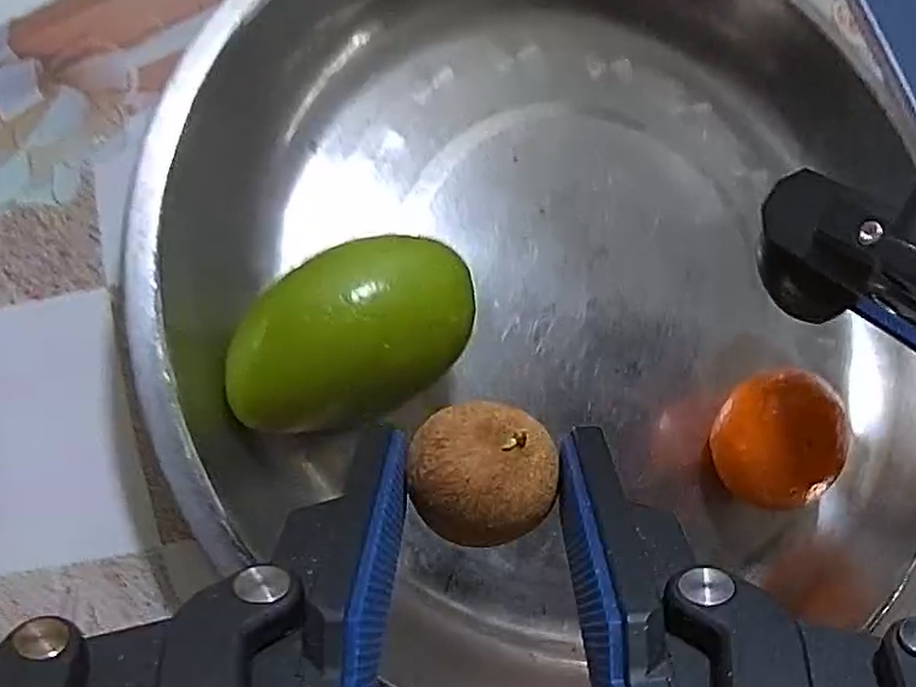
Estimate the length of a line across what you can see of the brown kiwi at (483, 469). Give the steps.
Physical span ≈ 2.4 cm
Opposite edges: (483, 400), (483, 548)
Apparent span = 548 − 400 = 148 px
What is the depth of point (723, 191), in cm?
22.2
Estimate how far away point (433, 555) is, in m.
0.161
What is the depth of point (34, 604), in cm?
13.1
